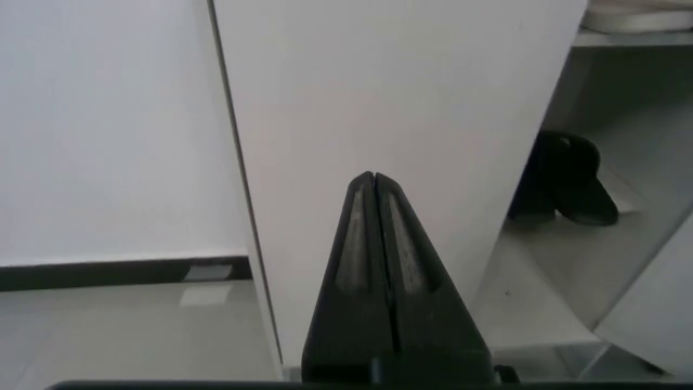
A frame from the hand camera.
Would you say pixel <136, 25> or pixel <476, 142> is farther from the camera?
pixel <136, 25>
If I drew a straight line from pixel <547, 226> to pixel <412, 154>, how long would it be (mm)? Number only.
416
Is pixel <412, 154> less than 120 mm away from where the picture was taken? True or false?
False.
closest to cam between pixel <149, 333> and pixel <461, 121>?
pixel <461, 121>
